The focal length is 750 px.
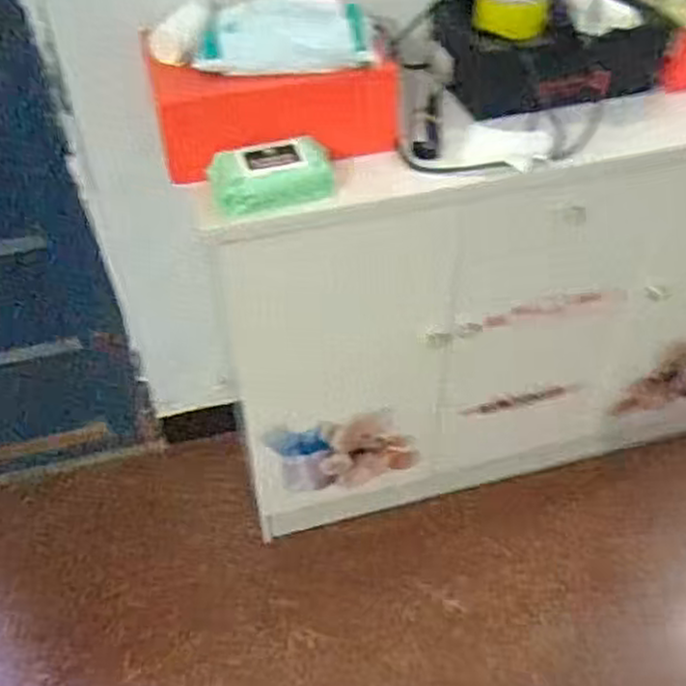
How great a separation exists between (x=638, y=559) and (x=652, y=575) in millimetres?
42

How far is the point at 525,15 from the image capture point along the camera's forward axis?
1.15 meters

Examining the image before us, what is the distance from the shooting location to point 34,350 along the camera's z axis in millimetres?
1595

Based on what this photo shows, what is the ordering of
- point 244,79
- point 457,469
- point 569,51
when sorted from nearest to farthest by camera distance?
point 244,79, point 569,51, point 457,469

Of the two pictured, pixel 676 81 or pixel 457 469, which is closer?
pixel 676 81

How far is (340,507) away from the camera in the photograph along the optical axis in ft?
5.17

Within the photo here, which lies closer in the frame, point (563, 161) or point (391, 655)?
point (563, 161)

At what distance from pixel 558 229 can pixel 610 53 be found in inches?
11.16

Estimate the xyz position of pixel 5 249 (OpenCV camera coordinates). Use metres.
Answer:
(-0.687, -0.190, 1.518)

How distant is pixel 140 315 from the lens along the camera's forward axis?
4.964ft

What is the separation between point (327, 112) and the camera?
3.490 ft

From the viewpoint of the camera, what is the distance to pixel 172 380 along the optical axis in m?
1.63

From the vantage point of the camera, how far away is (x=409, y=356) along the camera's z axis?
137.6cm

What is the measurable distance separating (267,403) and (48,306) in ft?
1.84

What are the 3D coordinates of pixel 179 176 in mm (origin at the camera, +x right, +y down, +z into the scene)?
(-237, -242, 1083)

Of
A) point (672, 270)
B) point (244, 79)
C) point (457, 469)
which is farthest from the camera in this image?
point (457, 469)

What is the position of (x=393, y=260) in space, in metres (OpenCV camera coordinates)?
(0.082, -0.135, 1.229)

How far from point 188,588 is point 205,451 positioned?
32.6cm

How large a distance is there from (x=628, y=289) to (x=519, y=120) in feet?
1.44

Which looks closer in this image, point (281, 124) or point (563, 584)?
point (281, 124)

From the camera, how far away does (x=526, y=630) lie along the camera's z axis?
4.959ft

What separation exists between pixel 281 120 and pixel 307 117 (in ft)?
0.13

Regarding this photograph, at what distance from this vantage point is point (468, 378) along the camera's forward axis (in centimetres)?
145.6
